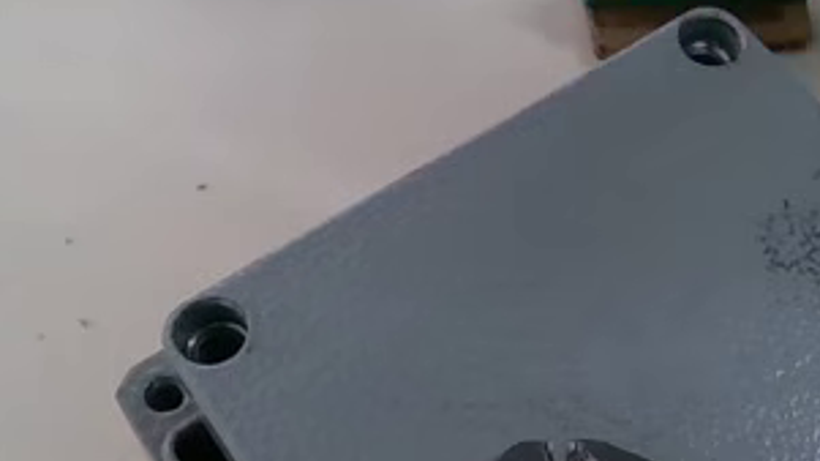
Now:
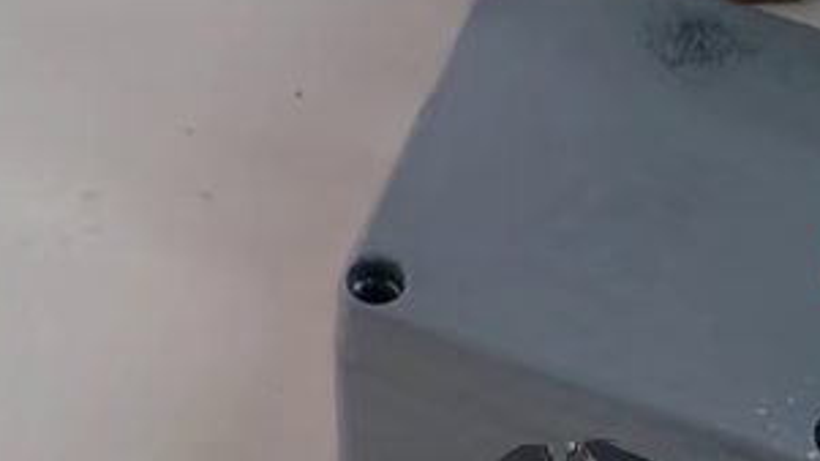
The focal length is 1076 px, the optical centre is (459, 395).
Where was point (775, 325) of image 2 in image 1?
out of view
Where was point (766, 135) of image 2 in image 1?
[744, 309]
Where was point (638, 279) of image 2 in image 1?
out of view
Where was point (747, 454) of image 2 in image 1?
out of view
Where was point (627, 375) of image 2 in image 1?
out of view
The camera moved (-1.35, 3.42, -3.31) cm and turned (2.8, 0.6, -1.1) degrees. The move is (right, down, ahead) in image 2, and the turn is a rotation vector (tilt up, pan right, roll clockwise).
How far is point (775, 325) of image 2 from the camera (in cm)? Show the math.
In image 1: out of view, so can't triangulate
Estimated depth ≈ 13.6 cm
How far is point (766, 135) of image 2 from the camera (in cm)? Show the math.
In image 1: (744, 309)
Lens distortion: small
Corrected for the turn = (744, 309) rotated by (-2.8, -0.6, 1.1) degrees = (732, 367)
Shift in y = 367 - 135 = 232 px
Pixels from centre = 367 - 395 = -28 px
Depth = (focal length · move down - pixels from centre · move ahead) / shift = (1076 · 3.42 - (-28) · (-3.31)) / 232 = (3679.92 - 92.68) / 232 = 3587.24 / 232 = 15.5 cm
